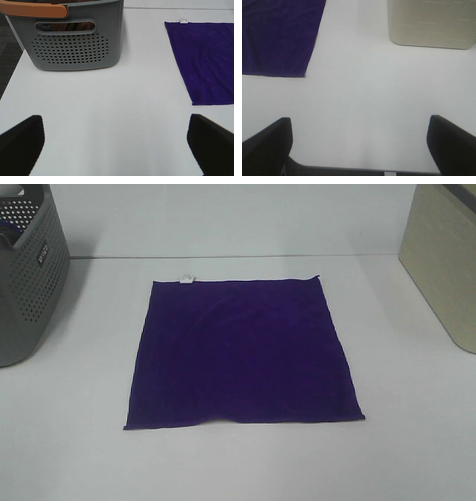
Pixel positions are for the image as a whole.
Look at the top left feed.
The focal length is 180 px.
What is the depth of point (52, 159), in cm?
33.8
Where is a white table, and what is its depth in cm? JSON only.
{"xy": [110, 103], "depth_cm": 41.9}
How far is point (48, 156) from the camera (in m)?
0.342
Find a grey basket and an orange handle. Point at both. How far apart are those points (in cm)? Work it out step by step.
Grey basket: at (77, 48), depth ≈ 41.1 cm
Orange handle: at (33, 8), depth ≈ 32.4 cm
Difference across the image ≈ 7.9 cm
Depth difference = 41.1 − 32.4 = 8.7 cm
Distance = √(difference across the image² + depth difference²) = √(7.9² + 8.7²) = 11.8 cm
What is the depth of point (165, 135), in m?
0.373
